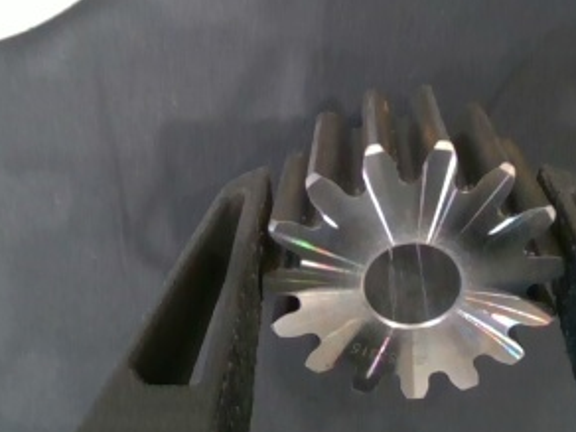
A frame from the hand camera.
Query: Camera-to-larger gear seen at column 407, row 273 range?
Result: 0.101 meters.
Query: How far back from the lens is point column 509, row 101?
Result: 0.140 meters.
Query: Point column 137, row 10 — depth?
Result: 0.141 meters.
